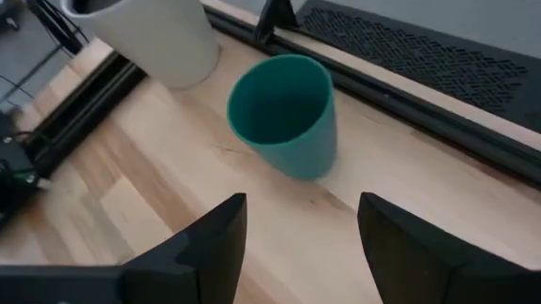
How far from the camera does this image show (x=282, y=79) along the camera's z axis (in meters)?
0.245

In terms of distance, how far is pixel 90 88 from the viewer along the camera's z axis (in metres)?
0.436

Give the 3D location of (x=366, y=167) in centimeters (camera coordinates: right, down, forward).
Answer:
(8.7, 1.4, 27.3)

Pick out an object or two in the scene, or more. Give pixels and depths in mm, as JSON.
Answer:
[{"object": "cup", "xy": [285, 116], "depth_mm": 281}]

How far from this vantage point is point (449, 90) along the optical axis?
0.614 metres

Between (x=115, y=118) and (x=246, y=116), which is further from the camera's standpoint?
(x=115, y=118)

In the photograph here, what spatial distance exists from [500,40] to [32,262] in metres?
1.262

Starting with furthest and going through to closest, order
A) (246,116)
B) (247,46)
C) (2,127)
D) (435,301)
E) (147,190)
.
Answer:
(2,127) → (247,46) → (147,190) → (246,116) → (435,301)

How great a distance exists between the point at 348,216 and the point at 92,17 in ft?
0.968

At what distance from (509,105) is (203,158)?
1.890ft

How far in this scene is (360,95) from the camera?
0.299 meters

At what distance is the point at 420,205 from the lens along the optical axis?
24.5 cm

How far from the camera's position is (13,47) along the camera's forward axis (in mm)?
2518

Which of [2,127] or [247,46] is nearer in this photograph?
[247,46]

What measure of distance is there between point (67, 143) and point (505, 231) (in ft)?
1.613

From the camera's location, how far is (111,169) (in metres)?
0.380

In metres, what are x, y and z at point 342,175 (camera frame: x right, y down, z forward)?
(0.066, 0.022, 0.277)

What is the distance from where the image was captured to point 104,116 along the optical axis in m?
0.424
